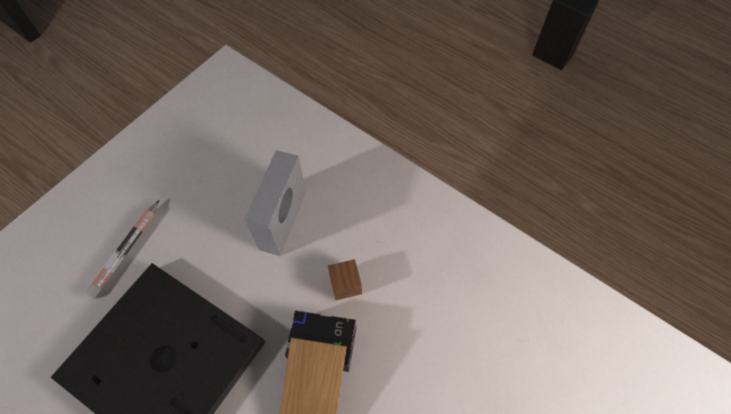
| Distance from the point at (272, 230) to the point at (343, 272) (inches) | 3.6 |
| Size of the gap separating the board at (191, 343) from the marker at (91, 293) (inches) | 1.3 |
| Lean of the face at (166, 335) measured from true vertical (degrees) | 90 |
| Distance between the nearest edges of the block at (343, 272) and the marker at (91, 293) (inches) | 9.2 |
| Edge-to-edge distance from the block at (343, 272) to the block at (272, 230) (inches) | 2.6 |
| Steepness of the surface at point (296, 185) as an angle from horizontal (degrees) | 90 |
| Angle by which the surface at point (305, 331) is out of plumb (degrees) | 90 |
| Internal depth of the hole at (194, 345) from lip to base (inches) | 0.5 |
